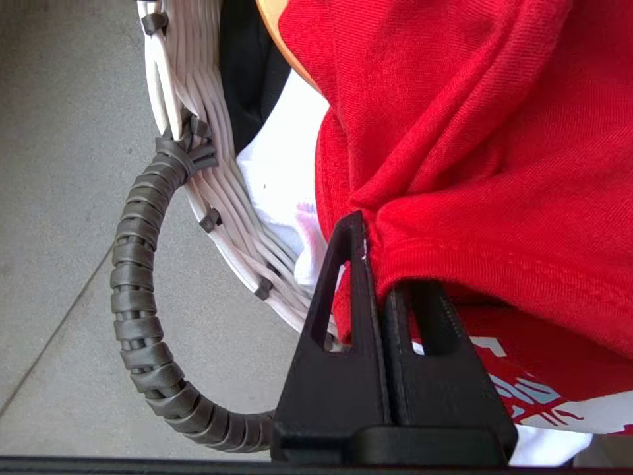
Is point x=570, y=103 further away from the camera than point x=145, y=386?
no

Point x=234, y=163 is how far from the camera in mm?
202 millimeters

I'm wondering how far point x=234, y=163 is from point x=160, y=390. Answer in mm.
109 millimeters

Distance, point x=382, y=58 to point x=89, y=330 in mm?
560 millimeters

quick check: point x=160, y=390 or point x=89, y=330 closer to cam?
point x=160, y=390

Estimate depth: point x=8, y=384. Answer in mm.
558 millimeters

